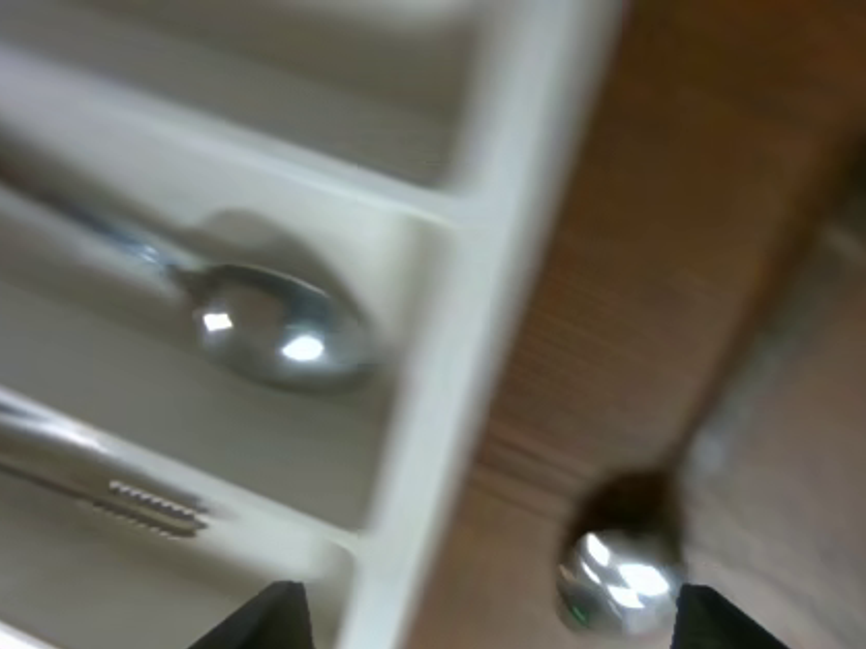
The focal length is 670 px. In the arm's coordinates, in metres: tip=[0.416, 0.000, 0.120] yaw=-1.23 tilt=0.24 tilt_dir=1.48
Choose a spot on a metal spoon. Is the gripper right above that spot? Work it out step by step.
Metal spoon: pixel (280, 331)
Going straight down, the gripper lands at: (573, 350)
Error right in the image ≈ -0.100 m
Error up in the image ≈ 0.002 m
Image right, in the arm's axes = (cos(yaw), sin(yaw)) = (cos(-1.23), sin(-1.23)) = (0.334, -0.942)
Image up, in the arm's axes = (-sin(yaw), cos(yaw)) = (0.942, 0.334)
Move = error right × image right + error up × image up = -0.100 × (0.334, -0.942) + 0.002 × (0.942, 0.334) = (-0.032, 0.095) m
New position = tip + move = (0.416, 0.000) + (-0.032, 0.095) = (0.384, 0.095) m
Distance to move = √((-0.032)² + 0.095²) = 0.100 m
Lined up (within 0.02 m)? 0.100 ≥ 0.02, so no
